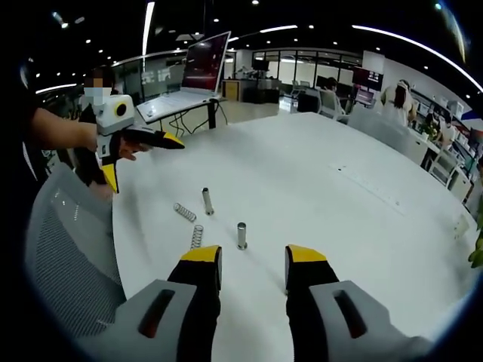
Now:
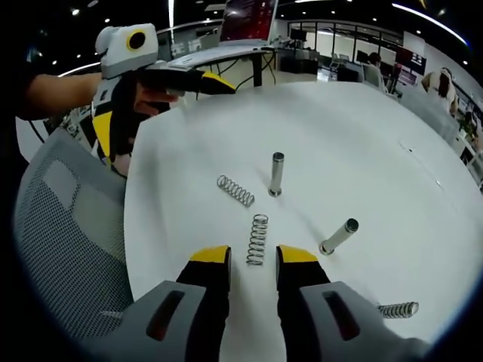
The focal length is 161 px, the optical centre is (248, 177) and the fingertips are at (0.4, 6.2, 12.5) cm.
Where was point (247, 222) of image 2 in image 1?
[191, 234]
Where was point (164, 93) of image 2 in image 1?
[139, 145]
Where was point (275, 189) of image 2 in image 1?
[209, 210]
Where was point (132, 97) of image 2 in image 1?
[118, 147]
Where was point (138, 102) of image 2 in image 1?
[121, 150]
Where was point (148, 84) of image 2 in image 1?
[128, 139]
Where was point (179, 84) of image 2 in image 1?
[149, 141]
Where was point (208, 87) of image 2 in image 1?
[168, 143]
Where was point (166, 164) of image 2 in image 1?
[141, 198]
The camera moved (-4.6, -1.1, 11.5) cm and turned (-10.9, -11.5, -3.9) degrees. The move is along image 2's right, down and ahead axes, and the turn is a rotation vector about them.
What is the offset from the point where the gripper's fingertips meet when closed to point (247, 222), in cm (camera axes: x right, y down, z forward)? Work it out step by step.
Match in image 1: (191, 234)
Lens distortion: too large to triangulate
Depth by eye ≈ 16.7 cm
Right of the camera ≈ 0.0 cm
Down from the camera ≈ 4.8 cm
Offset = (right, down, depth) − fingertips = (0.0, 4.8, 16.7) − (0.4, 6.2, 12.5) = (-0.4, -1.4, 4.2) cm
Would closing now pinch that exact spot? no
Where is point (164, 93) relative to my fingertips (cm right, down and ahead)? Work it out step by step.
Match in image 1: (139, 145)
Lens distortion: too large to triangulate
Depth by eye ≈ 19.1 cm
Right of the camera ≈ -12.4 cm
Down from the camera ≈ -12.4 cm
Offset = (right, down, depth) − fingertips = (-12.4, -12.4, 19.1) − (0.4, 6.2, 12.5) = (-12.8, -18.6, 6.6) cm
Would closing now pinch that exact spot? no
